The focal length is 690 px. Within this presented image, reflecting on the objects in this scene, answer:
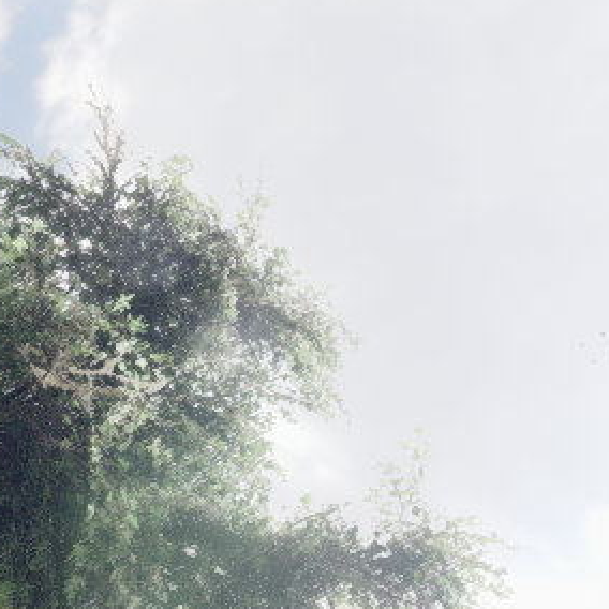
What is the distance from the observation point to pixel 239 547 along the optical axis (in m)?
3.77

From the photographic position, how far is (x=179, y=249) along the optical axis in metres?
3.95

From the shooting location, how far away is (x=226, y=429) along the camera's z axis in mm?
4920

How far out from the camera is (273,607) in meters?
3.98

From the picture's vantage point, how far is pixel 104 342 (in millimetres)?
4288

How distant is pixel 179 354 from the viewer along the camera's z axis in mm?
4438
